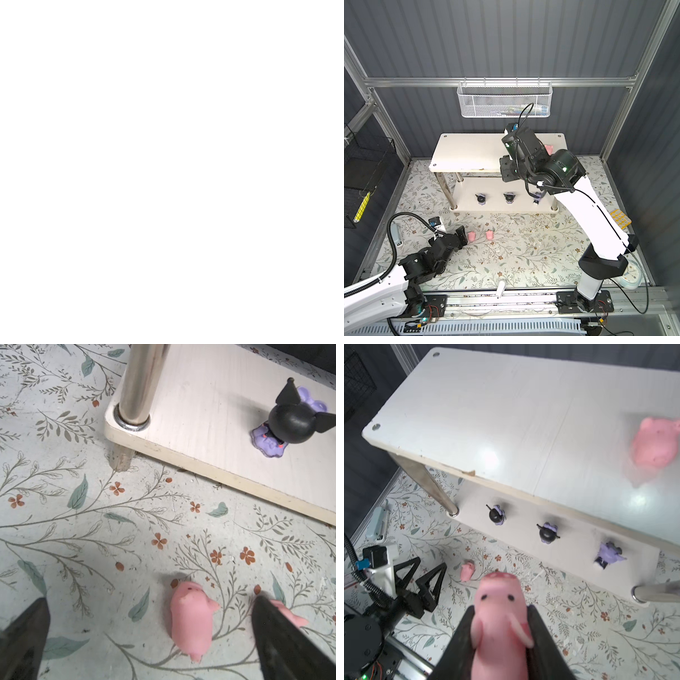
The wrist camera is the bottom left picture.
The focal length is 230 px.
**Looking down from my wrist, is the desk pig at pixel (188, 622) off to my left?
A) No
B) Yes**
A

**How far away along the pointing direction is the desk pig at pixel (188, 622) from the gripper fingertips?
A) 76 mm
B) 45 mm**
B

